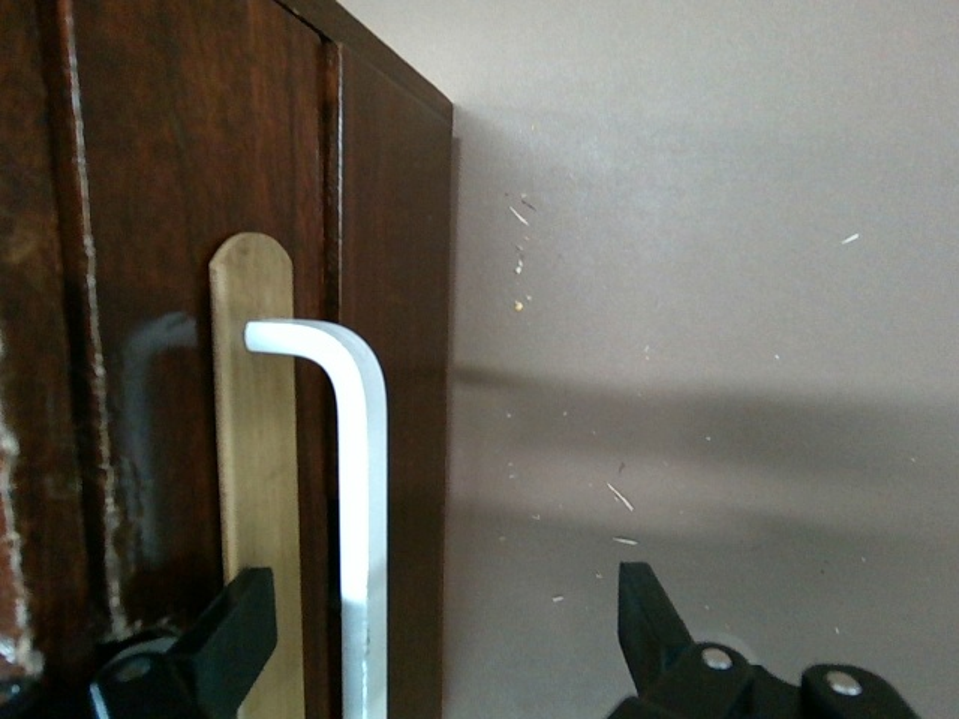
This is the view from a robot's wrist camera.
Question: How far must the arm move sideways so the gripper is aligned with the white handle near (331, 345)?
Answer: Close to 1.0 inches to the left.

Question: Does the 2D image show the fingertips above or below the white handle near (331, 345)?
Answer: In the 2D image, the fingertips are below the white handle near (331, 345).

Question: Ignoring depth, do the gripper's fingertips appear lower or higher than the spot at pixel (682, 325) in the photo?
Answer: In the photo, the gripper's fingertips appear lower than the spot at pixel (682, 325).

